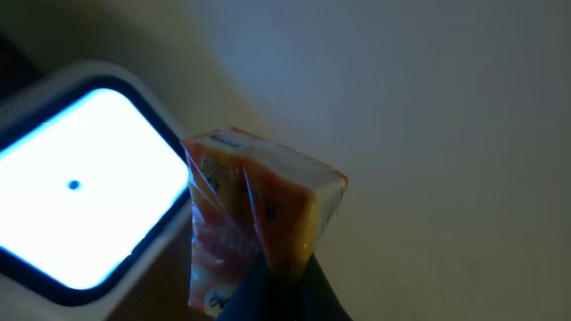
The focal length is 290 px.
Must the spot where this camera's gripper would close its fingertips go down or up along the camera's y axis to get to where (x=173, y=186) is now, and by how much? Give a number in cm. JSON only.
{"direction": "up", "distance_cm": 2.0}

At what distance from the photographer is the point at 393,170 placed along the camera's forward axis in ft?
0.68

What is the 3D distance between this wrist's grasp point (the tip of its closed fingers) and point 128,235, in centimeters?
8.7

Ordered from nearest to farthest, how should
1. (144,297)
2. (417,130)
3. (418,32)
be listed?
(418,32), (417,130), (144,297)

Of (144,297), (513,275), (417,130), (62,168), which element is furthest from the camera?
(513,275)

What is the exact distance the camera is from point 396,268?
0.28 metres

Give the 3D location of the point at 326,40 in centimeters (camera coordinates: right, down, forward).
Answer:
(2.4, -6.5, 15.8)

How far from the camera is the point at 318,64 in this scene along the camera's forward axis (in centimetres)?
16.7

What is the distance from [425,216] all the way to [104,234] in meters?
0.22

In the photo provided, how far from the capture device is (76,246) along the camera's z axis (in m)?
0.12

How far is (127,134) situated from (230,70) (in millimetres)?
72

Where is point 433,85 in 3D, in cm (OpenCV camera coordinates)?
(8.5, -4.2, 16.3)

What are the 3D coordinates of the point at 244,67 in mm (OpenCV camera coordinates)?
(-24, -56, 176)

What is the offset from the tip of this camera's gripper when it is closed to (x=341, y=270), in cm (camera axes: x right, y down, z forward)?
(6.0, 8.0, 20.2)

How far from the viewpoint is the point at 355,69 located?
6.52 inches

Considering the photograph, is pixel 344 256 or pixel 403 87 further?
pixel 344 256

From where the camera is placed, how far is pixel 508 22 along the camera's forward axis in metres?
0.14

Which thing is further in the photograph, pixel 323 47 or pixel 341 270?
pixel 341 270

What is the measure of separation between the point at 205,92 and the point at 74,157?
0.294ft

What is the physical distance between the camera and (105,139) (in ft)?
0.45

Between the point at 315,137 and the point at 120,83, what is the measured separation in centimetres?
12.0

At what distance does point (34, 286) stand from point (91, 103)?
0.256 ft

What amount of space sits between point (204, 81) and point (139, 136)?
0.197 ft

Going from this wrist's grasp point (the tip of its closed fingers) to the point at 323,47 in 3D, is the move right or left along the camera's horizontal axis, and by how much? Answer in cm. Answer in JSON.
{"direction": "right", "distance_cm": 2.3}

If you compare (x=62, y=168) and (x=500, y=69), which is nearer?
(x=62, y=168)

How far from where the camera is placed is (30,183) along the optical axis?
114 mm

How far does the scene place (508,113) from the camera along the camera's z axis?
0.544 feet
